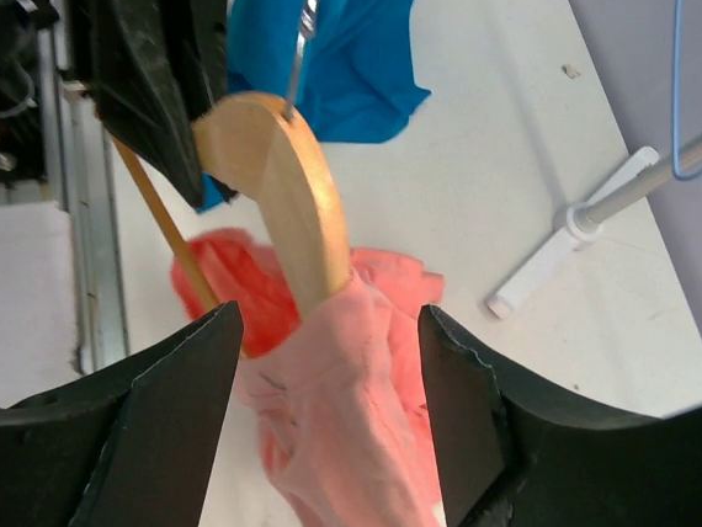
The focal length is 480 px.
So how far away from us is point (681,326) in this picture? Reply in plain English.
The distance between the lens and point (681,326) is 64.4 cm.
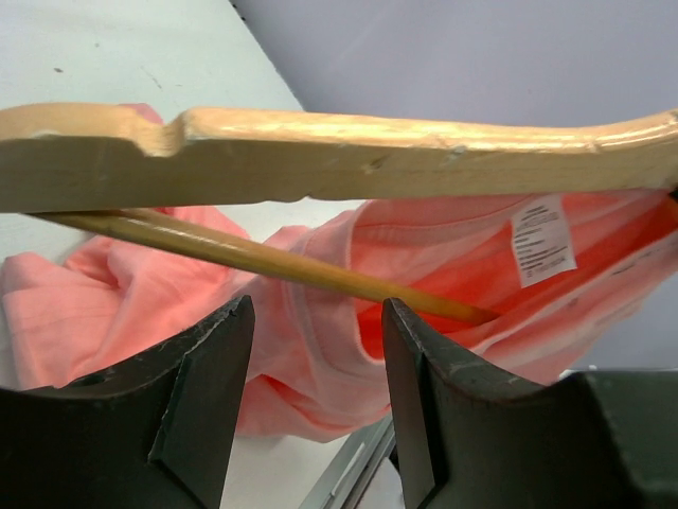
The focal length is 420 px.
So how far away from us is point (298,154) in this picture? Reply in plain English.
The distance between the lens and point (298,154) is 10.4 cm.
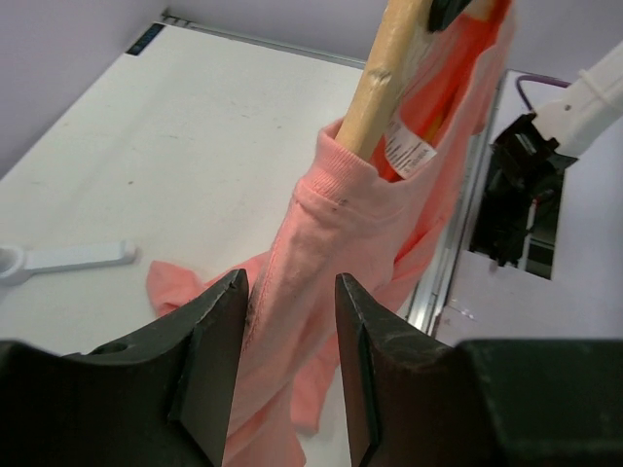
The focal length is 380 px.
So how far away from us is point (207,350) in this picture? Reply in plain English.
The distance between the lens and point (207,350) is 8.8 cm.
